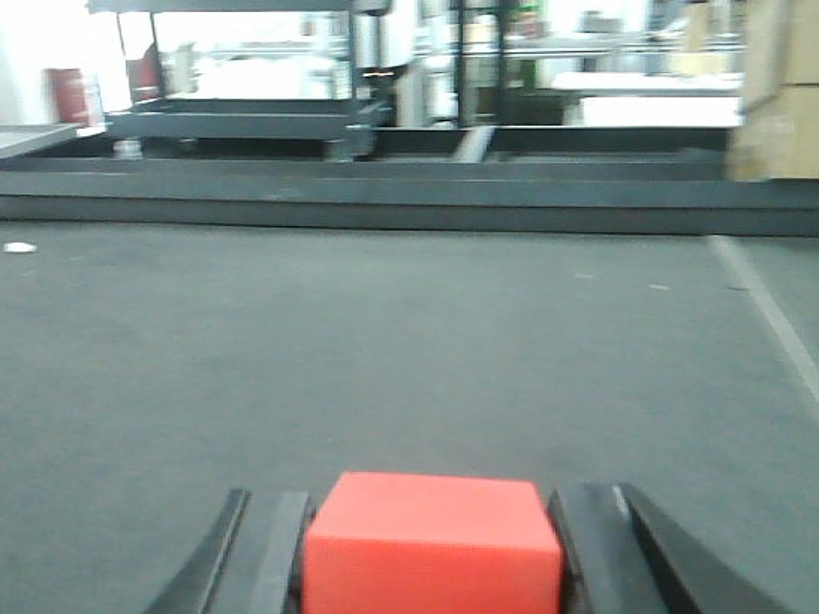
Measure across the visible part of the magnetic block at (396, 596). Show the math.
Physical size ≈ 3.2 cm
Edges: (303, 596), (557, 596)
Size in pixels = 557 - 303 = 254 px
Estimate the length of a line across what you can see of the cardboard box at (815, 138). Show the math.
Physical size ≈ 11.6 cm
Edges: (815, 86), (815, 178)
Size in pixels = 178 - 86 = 92 px
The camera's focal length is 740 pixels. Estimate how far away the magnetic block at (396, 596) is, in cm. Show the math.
Depth = focal length · physical size / size in pixels = 740 · 3.2 / 254 = 9.3 cm
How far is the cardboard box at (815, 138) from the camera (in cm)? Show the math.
Depth = focal length · physical size / size in pixels = 740 · 11.6 / 92 = 93.3 cm
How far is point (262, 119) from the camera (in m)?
1.757
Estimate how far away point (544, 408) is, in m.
0.654
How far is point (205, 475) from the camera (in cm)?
58.1
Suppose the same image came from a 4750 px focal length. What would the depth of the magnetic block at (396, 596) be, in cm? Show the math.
Depth = focal length · physical size / size in pixels = 4750 · 3.2 / 254 = 59.8 cm
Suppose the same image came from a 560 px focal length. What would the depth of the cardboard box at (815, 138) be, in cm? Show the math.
Depth = focal length · physical size / size in pixels = 560 · 11.6 / 92 = 70.6 cm
